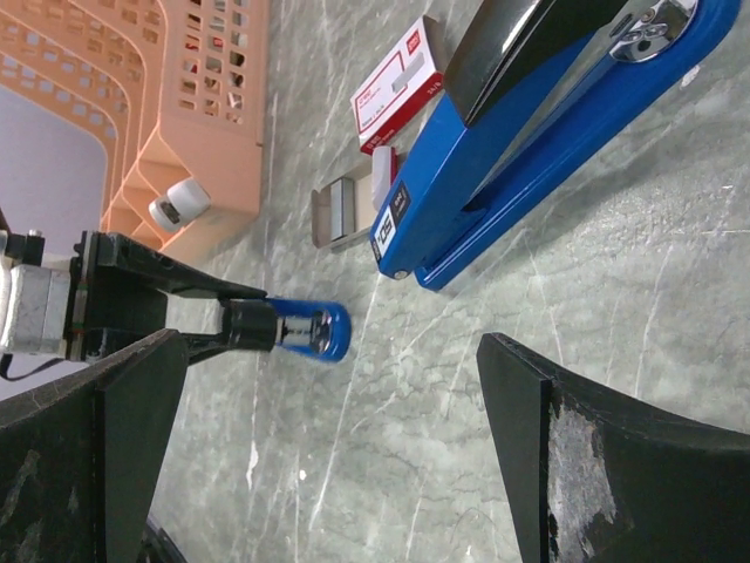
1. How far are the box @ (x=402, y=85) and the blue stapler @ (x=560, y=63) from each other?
As the crow flies, the box @ (x=402, y=85) to the blue stapler @ (x=560, y=63) is 127 millimeters.
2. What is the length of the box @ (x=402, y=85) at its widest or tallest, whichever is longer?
The longest visible dimension of the box @ (x=402, y=85) is 66 millimeters.
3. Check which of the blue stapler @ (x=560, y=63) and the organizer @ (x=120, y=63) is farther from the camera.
Of the blue stapler @ (x=560, y=63) and the organizer @ (x=120, y=63), the one with the larger depth is the organizer.
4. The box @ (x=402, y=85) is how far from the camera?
From the viewpoint of this photo, the box @ (x=402, y=85) is 263 millimeters away.
